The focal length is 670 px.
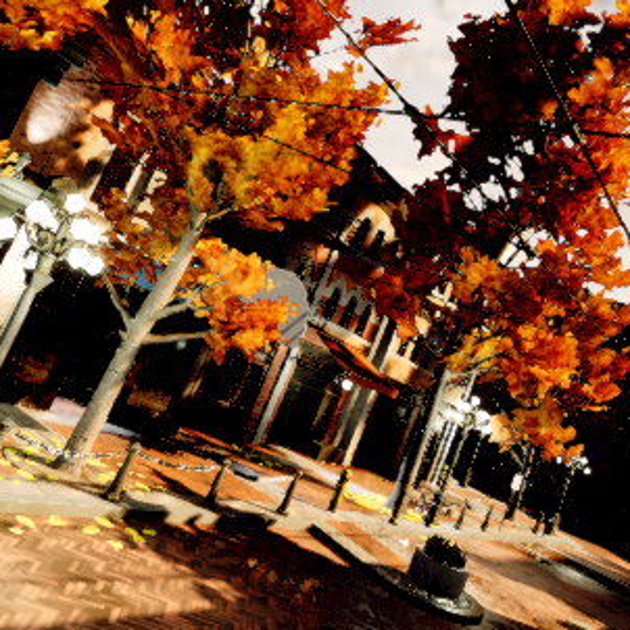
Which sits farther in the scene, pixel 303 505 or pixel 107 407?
pixel 303 505

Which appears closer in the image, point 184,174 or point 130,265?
point 184,174

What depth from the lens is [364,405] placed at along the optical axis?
23558 mm

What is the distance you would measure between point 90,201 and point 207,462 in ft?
20.2

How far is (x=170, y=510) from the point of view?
421 inches

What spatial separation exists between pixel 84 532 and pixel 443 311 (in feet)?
37.3

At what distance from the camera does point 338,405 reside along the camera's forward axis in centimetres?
2340

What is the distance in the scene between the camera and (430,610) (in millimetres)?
11144

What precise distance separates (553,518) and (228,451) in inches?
634

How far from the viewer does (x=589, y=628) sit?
14.5 metres

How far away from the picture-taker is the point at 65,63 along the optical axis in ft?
39.1

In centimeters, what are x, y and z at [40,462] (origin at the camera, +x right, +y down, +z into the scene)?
(-400, 212, 1056)

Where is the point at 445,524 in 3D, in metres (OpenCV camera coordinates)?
(3.87, 5.99, 19.65)

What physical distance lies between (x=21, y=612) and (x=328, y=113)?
7403 mm

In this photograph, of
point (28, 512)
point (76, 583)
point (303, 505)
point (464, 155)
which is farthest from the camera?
point (464, 155)

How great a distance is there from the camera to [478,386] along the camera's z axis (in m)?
46.5

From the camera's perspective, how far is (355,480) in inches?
839

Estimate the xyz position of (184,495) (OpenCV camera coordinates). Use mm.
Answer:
(-2137, 2994, 11874)

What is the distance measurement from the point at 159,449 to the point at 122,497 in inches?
183

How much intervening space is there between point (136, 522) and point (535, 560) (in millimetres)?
14800

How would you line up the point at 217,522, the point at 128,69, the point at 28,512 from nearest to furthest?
the point at 28,512, the point at 128,69, the point at 217,522

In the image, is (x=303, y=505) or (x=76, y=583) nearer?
(x=76, y=583)

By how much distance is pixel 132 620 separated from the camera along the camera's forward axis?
716 centimetres
